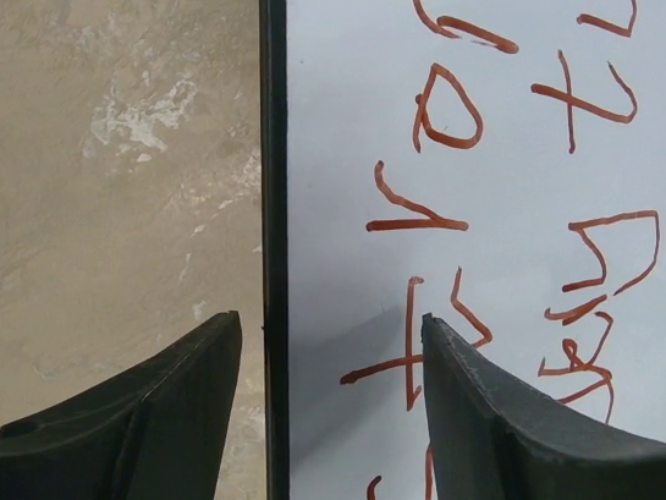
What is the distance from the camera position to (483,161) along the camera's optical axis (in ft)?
0.562

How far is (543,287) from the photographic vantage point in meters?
0.199

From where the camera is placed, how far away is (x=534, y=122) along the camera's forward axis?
181mm

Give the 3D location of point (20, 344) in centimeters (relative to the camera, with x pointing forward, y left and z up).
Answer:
(34.3, 20.0, -6.0)

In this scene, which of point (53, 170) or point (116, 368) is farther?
point (116, 368)

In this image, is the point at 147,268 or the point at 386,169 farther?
the point at 147,268

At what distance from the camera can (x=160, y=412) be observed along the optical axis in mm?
88

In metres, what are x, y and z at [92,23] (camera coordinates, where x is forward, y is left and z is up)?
(0.303, 0.138, 0.130)

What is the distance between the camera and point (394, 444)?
0.170m

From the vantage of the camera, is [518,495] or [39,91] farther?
[39,91]

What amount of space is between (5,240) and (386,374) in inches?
10.93

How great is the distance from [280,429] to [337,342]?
0.094 feet

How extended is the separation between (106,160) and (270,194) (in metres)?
0.222

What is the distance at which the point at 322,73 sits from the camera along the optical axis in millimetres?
136

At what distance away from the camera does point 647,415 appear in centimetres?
26.0

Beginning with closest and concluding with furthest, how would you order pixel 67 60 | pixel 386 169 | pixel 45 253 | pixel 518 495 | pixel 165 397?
pixel 518 495
pixel 165 397
pixel 386 169
pixel 67 60
pixel 45 253

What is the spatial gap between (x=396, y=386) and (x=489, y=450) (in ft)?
0.313

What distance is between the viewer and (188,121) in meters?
0.313

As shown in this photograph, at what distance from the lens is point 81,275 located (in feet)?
1.095

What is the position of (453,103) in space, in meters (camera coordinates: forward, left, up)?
(0.161, -0.038, 0.046)

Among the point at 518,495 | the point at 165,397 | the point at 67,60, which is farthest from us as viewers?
the point at 67,60

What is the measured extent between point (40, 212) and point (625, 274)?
12.81 inches

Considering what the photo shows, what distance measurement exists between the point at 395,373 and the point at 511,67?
108 mm
